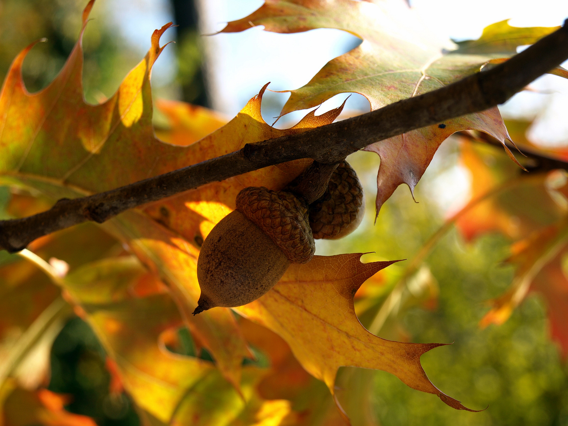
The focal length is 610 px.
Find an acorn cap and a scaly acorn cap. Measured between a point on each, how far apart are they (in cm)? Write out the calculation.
Acorn cap: at (338, 205), depth ≈ 10.5 cm
Scaly acorn cap: at (280, 220), depth ≈ 9.7 cm
Difference in the image plane ≈ 1.0 cm
Depth difference = 10.5 − 9.7 = 0.8 cm
Total distance = √(difference in the image plane² + depth difference²) = √(1.0² + 0.8²) = 1.3 cm
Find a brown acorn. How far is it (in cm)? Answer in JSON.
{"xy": [252, 248], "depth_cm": 9.6}
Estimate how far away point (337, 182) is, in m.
0.11
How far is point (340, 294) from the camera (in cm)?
10.4
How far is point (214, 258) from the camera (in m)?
0.10
